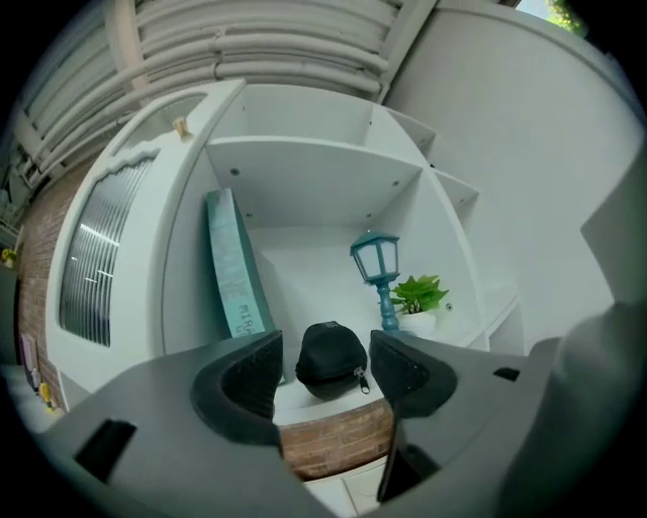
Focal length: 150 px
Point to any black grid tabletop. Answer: I'd need a view that shows the black grid tabletop, and this one doesn't.
Distance from camera to point (279, 275): does it exceed 70 centimeters? (Y/N) Answer: N
At which pixel can you see any case, and how far away, in cm? Answer: (333, 359), 10.7 centimeters
What is the depth value of point (290, 244), in cm? Answer: 38.5 centimeters
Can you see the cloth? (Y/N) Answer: N
